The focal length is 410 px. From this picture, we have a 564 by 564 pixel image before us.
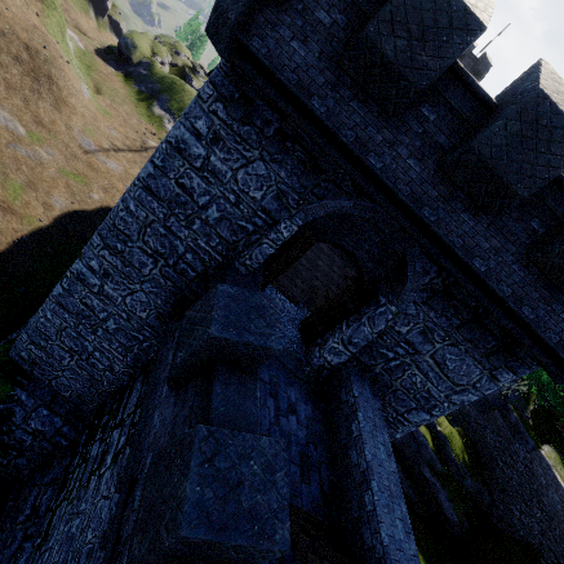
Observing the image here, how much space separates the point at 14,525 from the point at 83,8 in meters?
57.4

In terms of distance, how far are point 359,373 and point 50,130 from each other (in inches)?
954

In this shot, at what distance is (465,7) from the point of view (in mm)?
5942

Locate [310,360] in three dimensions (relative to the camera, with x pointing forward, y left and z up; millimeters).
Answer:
(11090, -693, -2000)

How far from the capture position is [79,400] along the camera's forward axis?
13.7m

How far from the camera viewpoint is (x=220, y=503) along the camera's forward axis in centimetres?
524

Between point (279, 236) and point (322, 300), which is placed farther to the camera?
point (322, 300)

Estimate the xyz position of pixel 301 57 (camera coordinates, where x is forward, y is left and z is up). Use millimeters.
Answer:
(7037, -329, 3995)

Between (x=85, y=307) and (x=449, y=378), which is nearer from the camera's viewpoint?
(x=449, y=378)

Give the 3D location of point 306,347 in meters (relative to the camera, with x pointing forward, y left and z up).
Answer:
(11.75, -0.63, -1.77)

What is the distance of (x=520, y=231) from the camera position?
26.4 ft

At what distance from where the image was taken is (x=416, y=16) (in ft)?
19.9

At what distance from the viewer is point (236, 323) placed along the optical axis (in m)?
7.49

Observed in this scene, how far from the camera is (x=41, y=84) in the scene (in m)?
24.9

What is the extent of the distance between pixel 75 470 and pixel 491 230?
12552mm

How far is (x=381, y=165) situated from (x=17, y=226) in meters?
18.0

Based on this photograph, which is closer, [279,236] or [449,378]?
[279,236]

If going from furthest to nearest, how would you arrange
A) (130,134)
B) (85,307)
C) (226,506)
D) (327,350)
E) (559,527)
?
(130,134), (559,527), (85,307), (327,350), (226,506)

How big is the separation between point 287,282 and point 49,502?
9.66 metres

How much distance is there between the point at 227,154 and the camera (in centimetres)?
862

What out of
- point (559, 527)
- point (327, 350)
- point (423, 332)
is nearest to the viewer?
point (423, 332)

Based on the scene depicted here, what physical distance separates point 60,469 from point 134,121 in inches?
1156

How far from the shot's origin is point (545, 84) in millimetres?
6529
